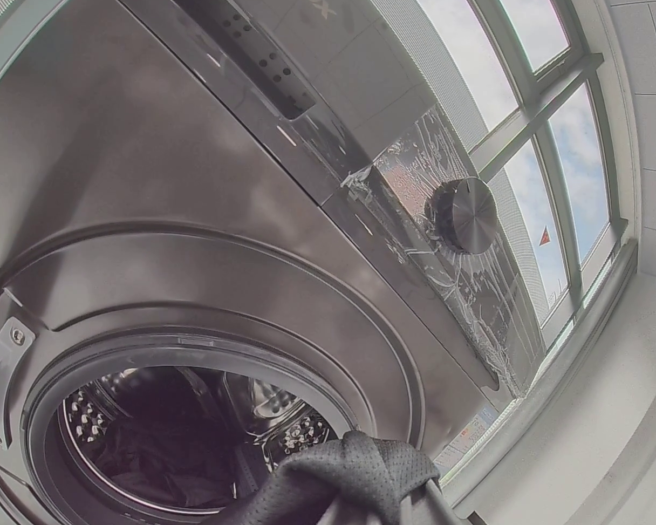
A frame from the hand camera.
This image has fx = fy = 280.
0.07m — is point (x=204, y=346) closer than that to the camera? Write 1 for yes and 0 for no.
0
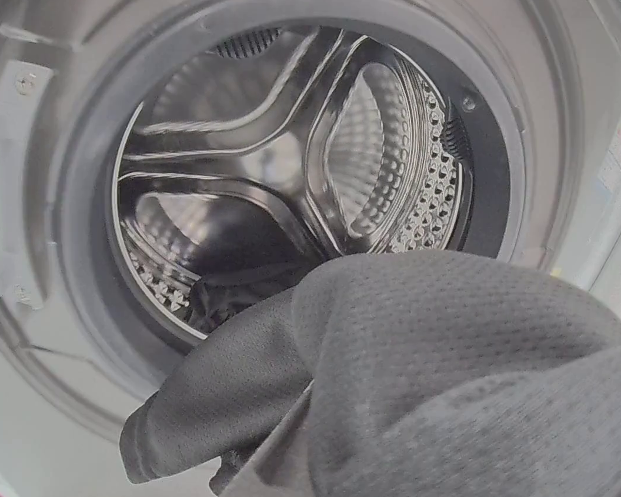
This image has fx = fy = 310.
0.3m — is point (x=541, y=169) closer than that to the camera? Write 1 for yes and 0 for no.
1
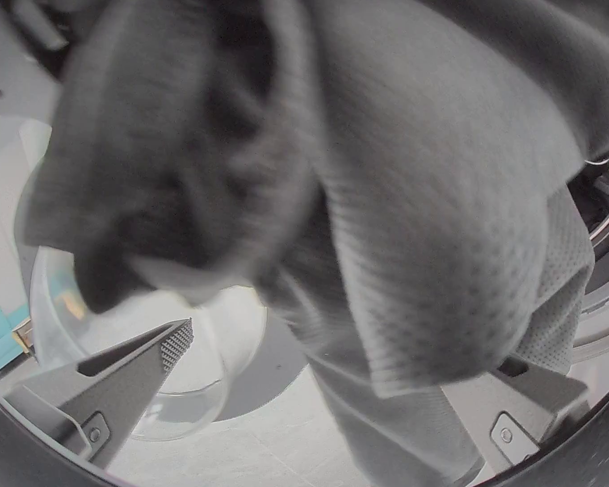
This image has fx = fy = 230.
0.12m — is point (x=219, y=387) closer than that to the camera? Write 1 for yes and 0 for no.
0
